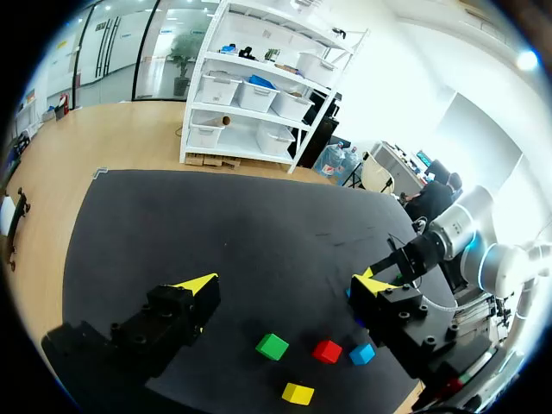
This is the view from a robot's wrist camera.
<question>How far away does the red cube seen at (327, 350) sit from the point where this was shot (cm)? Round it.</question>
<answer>21</answer>
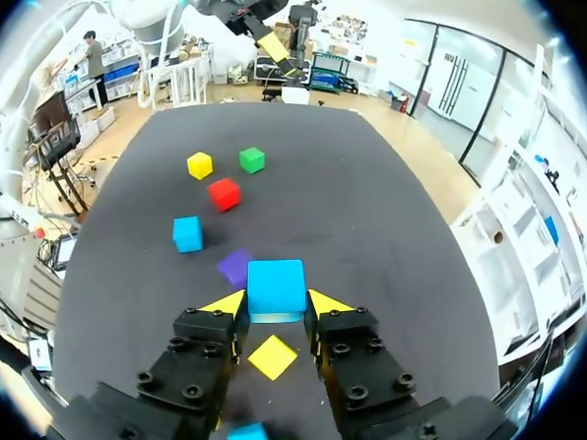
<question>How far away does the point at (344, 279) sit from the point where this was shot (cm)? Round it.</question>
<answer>24</answer>
